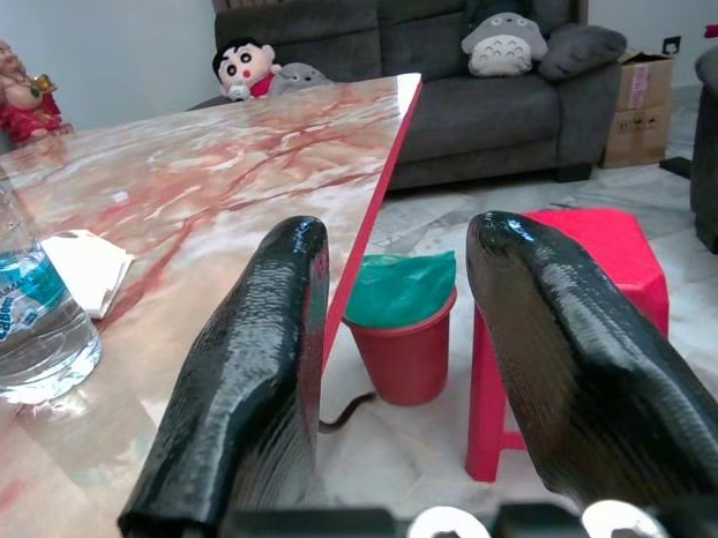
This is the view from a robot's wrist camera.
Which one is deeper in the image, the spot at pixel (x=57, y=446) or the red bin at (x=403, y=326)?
the red bin at (x=403, y=326)

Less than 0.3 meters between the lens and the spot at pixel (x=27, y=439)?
yes

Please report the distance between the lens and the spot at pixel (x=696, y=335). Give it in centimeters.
99.1 centimeters

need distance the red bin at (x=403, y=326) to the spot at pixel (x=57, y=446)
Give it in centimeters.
72.7 centimeters

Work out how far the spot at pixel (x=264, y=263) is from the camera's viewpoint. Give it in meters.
0.071 meters

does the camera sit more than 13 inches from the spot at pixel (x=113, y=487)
no

